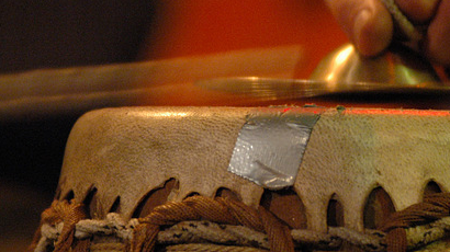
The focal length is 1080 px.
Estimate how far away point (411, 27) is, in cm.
60.5
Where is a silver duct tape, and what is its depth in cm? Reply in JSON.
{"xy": [271, 148], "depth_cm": 47.9}
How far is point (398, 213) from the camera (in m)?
0.463
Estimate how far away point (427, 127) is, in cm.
48.3
